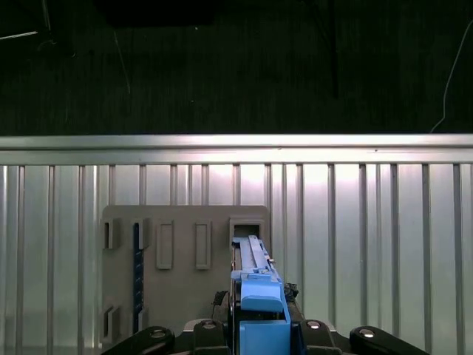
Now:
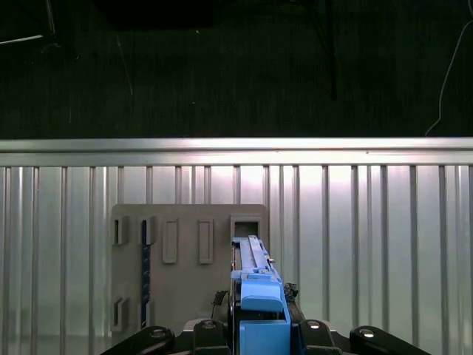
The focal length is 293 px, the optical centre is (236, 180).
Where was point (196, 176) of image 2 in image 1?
[193, 175]
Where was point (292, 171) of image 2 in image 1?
[295, 171]
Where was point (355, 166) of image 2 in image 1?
[364, 164]
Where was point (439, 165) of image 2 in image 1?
[453, 163]
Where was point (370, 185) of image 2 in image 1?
[379, 185]
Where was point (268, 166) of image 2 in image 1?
[270, 164]
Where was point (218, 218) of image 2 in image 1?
[216, 220]
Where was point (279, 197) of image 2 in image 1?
[282, 197]
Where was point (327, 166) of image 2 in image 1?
[333, 164]
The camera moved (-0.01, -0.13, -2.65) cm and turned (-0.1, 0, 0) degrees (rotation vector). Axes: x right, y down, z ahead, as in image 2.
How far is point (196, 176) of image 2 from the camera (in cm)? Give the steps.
Match in image 1: (193, 175)
Lens distortion: small
With the camera's turn undone = (193, 175) rotated by (0.1, 0, 0) degrees = (193, 174)
Shift in x = 193 − 196 = -3 px, too small to triangulate
Estimated depth ≈ 39.5 cm
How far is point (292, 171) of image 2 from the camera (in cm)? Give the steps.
Match in image 1: (295, 171)
Lens distortion: small
With the camera's turn undone = (295, 171) rotated by (0.1, 0, 0) degrees = (295, 170)
Shift in x = 295 − 292 = 3 px, too small to triangulate
Estimated depth ≈ 39.5 cm
